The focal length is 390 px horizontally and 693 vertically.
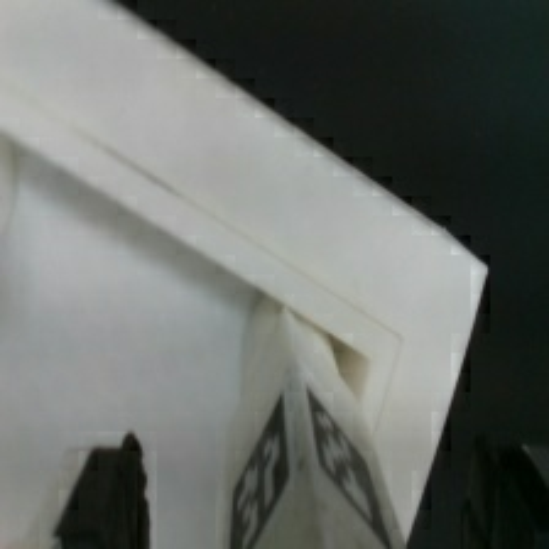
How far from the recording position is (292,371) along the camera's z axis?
85 millimetres

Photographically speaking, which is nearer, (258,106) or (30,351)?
(258,106)

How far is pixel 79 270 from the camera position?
0.136 metres

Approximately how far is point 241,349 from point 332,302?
0.042 m

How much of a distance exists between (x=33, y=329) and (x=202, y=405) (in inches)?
2.41

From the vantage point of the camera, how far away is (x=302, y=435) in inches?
3.14

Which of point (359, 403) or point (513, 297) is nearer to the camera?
point (359, 403)

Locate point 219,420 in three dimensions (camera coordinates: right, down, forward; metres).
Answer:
(-0.023, 0.032, 0.147)

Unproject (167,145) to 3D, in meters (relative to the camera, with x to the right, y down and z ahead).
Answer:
(-0.030, -0.019, 0.105)

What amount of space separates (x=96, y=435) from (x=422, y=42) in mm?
141

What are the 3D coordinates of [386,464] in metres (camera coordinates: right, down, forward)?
(0.035, 0.035, 0.125)

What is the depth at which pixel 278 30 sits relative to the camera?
12.8 centimetres

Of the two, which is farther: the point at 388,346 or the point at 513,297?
the point at 513,297

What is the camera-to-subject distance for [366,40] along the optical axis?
130mm

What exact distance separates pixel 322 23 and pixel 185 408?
9.2 cm

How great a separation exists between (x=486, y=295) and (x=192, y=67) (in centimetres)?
11.7

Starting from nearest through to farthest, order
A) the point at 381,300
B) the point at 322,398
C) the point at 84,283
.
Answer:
1. the point at 322,398
2. the point at 381,300
3. the point at 84,283

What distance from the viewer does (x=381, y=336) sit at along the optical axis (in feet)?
0.386

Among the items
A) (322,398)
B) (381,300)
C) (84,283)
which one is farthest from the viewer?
(84,283)

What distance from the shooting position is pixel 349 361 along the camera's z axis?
124mm

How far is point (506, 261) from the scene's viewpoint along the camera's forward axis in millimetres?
146

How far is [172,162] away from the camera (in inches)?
4.16
